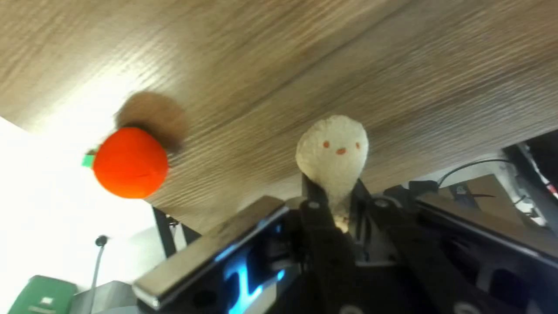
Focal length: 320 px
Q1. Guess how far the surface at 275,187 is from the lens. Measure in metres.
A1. Looking through the camera, the surface at 275,187 is about 0.305 m away.

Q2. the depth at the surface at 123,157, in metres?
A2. Seen from the camera, the surface at 123,157 lies at a depth of 0.219 m.

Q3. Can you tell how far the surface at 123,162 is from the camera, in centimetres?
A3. The depth of the surface at 123,162 is 21.9 cm.

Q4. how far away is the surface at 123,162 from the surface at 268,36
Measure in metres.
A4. Straight-line distance, the surface at 268,36 to the surface at 123,162: 0.129 m.

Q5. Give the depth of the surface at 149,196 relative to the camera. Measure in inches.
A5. The estimated depth of the surface at 149,196 from the camera is 12.5 in.

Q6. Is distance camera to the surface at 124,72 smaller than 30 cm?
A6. Yes

